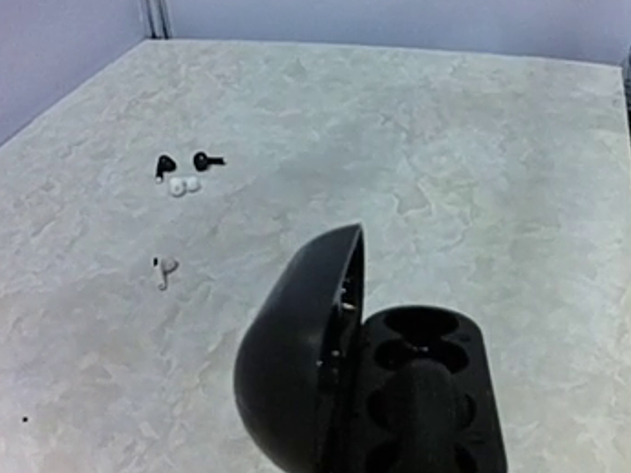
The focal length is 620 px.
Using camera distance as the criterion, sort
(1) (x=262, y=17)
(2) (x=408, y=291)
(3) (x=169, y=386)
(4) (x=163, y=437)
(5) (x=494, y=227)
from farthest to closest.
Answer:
(1) (x=262, y=17) > (5) (x=494, y=227) > (2) (x=408, y=291) > (3) (x=169, y=386) > (4) (x=163, y=437)

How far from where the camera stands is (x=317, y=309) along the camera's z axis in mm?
87

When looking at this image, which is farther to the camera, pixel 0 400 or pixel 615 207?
pixel 615 207

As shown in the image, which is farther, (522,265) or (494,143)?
(494,143)

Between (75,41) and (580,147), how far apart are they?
68.1 cm

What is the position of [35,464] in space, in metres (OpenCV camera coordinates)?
(-0.178, 0.143, 0.350)

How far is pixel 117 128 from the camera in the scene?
2.270ft

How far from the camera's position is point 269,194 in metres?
0.550

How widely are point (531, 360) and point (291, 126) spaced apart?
0.370m

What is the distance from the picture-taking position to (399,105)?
65.5 centimetres

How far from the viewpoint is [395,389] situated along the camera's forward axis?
92mm

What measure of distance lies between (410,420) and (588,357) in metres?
0.324

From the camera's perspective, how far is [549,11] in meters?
0.732

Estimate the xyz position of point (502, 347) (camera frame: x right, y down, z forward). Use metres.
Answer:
(0.117, 0.073, 0.381)

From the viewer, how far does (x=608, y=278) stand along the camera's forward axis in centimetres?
41.4

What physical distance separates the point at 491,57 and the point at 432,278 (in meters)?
0.412

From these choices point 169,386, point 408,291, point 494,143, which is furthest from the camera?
point 494,143

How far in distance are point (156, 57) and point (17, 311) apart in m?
0.501

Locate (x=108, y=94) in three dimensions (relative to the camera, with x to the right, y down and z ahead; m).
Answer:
(-0.274, -0.180, 0.772)

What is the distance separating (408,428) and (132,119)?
0.679 m

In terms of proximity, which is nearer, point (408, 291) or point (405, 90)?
point (408, 291)

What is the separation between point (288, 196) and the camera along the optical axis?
1.782 ft

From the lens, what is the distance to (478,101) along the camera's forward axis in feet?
2.106
